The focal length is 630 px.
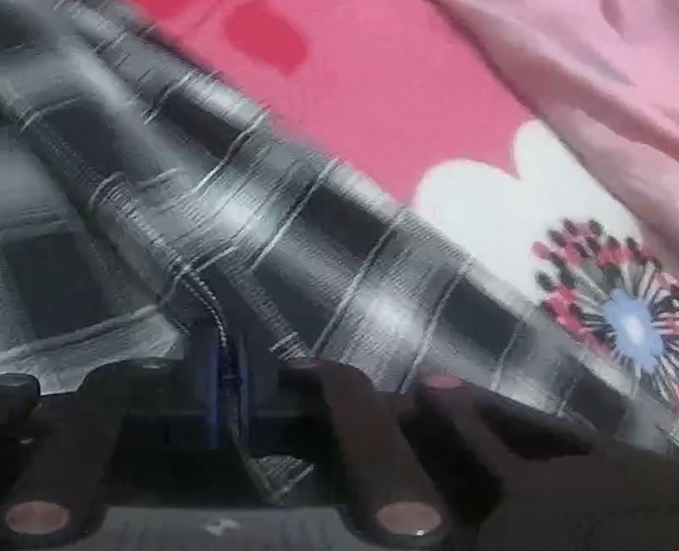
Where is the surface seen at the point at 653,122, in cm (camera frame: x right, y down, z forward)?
(19.2, -8.3, 34.2)

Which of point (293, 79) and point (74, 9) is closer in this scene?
point (74, 9)

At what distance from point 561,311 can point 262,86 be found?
173mm

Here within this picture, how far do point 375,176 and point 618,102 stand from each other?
0.18 meters

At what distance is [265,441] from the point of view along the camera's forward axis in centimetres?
9.9

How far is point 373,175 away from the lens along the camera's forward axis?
0.915 feet

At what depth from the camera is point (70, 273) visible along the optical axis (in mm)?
172

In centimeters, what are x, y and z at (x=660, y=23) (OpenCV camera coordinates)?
(24.2, -17.0, 39.4)

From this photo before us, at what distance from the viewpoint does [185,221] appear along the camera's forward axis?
0.20 meters

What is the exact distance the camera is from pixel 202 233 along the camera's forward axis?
199 mm

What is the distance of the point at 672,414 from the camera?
27.5cm

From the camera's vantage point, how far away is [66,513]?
0.196 ft

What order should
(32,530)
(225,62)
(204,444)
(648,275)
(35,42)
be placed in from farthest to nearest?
(648,275) → (225,62) → (35,42) → (204,444) → (32,530)

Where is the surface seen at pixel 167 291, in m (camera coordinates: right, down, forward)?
(-0.049, 0.005, 0.180)

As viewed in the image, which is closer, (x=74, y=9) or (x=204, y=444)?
(x=204, y=444)

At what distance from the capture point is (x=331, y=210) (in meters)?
0.24

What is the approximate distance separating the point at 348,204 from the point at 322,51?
4.32 inches

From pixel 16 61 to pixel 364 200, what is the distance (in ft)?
0.47

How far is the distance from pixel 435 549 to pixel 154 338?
0.418 ft

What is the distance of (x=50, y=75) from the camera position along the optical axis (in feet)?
0.66

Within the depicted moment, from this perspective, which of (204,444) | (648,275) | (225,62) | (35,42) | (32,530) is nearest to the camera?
(32,530)
